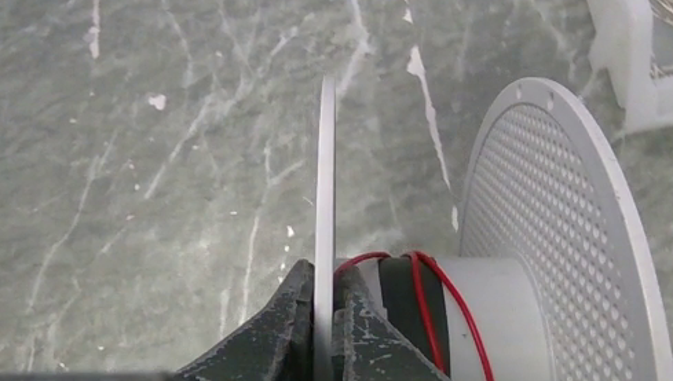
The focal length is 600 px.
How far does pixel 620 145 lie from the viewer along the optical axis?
13.82 inches

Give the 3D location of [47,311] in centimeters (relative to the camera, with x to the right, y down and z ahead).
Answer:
(-18.5, 7.8, 38.2)

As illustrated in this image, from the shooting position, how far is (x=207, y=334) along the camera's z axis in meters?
0.359

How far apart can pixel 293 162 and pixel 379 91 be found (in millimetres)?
73

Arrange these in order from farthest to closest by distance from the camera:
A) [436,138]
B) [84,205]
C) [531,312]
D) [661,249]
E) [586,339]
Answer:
[84,205]
[436,138]
[661,249]
[531,312]
[586,339]

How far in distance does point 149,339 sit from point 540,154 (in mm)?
279

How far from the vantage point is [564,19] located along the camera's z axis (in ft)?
1.254

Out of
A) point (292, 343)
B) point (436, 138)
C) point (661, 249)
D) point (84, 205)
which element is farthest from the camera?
point (84, 205)

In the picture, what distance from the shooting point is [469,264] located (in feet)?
0.612

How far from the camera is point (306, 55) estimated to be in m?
0.407

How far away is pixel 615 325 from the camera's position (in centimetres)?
12.6

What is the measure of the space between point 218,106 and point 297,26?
0.078 meters

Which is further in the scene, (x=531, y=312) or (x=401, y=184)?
(x=401, y=184)

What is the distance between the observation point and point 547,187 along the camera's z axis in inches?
6.54

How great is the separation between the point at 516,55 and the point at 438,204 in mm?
112

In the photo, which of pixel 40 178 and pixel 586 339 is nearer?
pixel 586 339

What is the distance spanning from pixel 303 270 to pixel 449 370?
2.19 inches

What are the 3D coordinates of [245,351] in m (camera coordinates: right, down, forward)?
(-0.014, 0.024, 0.090)

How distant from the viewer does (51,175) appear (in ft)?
1.354

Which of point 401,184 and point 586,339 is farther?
point 401,184

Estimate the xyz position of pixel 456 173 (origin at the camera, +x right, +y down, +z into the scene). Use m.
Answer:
(0.074, -0.010, 0.363)

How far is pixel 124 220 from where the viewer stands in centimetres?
39.2

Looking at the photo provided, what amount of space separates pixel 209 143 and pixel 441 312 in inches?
10.35
